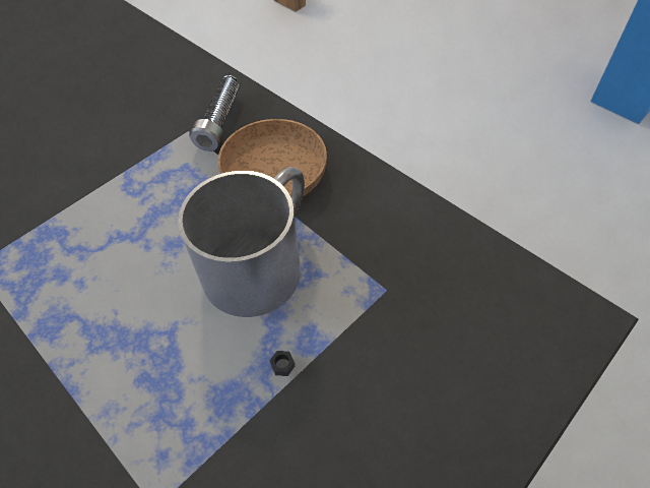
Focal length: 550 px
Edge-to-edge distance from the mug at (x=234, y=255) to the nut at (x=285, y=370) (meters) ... 0.04
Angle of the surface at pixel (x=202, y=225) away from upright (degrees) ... 0
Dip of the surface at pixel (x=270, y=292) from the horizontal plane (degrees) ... 90
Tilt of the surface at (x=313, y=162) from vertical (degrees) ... 90
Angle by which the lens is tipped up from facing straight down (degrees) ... 35
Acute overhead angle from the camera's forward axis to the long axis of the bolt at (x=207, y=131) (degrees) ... 14
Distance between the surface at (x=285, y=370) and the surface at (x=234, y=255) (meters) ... 0.11
